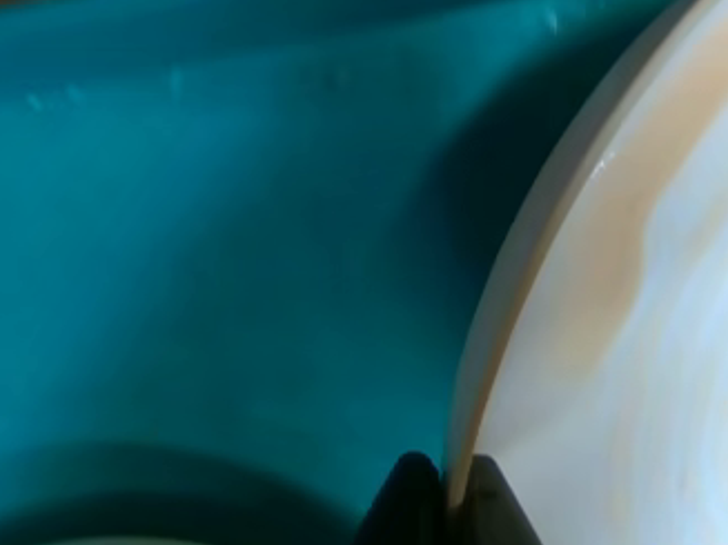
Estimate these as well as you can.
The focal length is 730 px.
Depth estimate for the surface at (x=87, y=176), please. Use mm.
Approx. 164 mm.

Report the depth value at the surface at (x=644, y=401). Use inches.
Approx. 3.9 in.

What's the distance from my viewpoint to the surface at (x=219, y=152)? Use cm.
Approx. 15.9 cm.

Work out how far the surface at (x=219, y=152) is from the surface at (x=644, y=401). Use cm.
Approx. 10.3 cm.

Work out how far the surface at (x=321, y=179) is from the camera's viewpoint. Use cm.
Approx. 15.9 cm.

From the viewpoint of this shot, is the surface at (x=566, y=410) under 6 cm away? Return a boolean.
False

